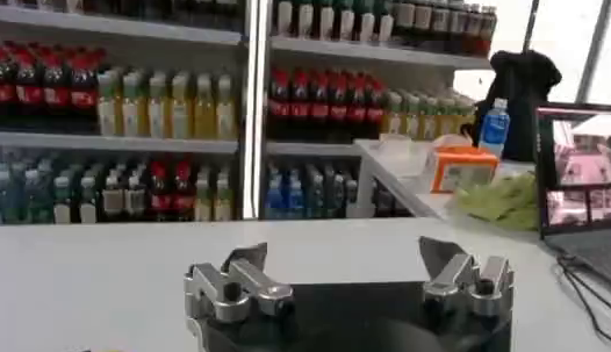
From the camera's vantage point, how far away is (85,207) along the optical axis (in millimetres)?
1337

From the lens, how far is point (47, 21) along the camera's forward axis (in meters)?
1.171

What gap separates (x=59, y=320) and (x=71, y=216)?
1.072 m

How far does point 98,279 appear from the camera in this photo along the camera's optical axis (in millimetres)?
469

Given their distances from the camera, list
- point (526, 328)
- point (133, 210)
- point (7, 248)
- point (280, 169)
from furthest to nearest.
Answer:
point (280, 169) > point (133, 210) > point (7, 248) > point (526, 328)

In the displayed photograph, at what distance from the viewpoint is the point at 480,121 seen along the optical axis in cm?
126.4

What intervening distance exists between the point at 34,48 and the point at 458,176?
4.631 ft

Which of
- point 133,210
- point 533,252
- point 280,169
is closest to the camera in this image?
point 533,252

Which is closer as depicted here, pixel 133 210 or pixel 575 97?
pixel 133 210

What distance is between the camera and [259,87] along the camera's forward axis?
1182mm

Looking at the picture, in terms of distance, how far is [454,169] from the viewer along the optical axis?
0.832m

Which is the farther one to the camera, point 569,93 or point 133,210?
point 569,93

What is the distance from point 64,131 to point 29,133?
8.9 cm

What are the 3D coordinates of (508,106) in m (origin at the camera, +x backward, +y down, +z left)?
(-1.174, -0.223, -0.650)

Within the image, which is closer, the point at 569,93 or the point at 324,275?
the point at 324,275

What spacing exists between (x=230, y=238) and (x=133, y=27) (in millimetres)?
920

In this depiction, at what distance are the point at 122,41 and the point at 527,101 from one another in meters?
1.474

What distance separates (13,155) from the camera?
56.91 inches

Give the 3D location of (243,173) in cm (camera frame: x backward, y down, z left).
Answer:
(-129.4, -0.8, 20.3)

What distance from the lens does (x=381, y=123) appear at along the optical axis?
144.1cm

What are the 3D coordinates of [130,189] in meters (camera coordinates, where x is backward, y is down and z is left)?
(-1.339, 0.046, 0.584)

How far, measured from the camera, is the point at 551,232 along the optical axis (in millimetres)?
648

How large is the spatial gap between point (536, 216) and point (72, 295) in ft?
2.400
